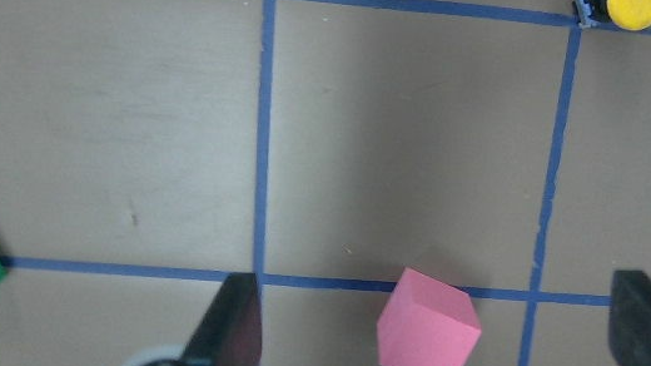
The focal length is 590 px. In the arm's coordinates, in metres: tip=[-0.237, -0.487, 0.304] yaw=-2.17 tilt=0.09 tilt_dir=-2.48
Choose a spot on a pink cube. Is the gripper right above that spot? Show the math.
Pink cube: pixel (427, 327)
Where the gripper would land: (380, 99)
Error right in the image ≈ 0.027 m
Error up in the image ≈ -0.162 m
Image right, in the arm's axes = (cos(yaw), sin(yaw)) = (cos(-2.17), sin(-2.17)) = (-0.564, -0.826)
Image up, in the arm's axes = (-sin(yaw), cos(yaw)) = (0.826, -0.564)
Move = error right × image right + error up × image up = 0.027 × (-0.564, -0.826) + (-0.162) × (0.826, -0.564) = (-0.149, 0.069) m
Goal = tip + move = (-0.237, -0.487) + (-0.149, 0.069) = (-0.386, -0.418) m
Length of the move = √((-0.149)² + 0.069²) = 0.164 m
Lined up (within 0.02 m)? 0.164 ≥ 0.02, so no
